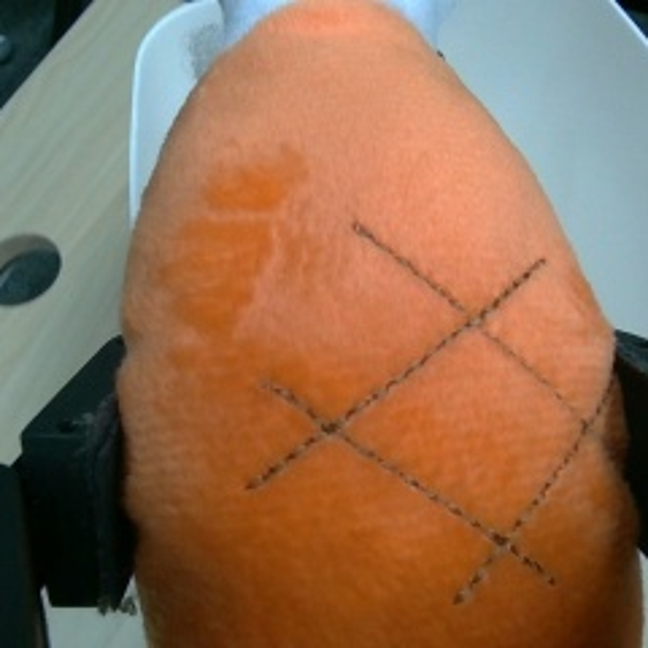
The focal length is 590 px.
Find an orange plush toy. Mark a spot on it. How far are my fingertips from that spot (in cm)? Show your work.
Where the fingertips would meet: pixel (377, 357), depth ≈ 11.2 cm
Orange plush toy: pixel (376, 495), depth ≈ 6.3 cm
Ahead = object depth - fingertip depth = 6.3 - 11.2 = -4.9 cm
Right of the fingertips ≈ -0.5 cm
Down from the fingertips ≈ 1.2 cm
Straight-line distance = sqrt(ahead^2 + right^2 + down^2) = sqrt((-4.9)^2 + (-0.5)^2 + 1.2^2) = 5.1 cm
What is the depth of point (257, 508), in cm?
6.3
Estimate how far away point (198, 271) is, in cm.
6.7
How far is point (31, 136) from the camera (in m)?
0.38
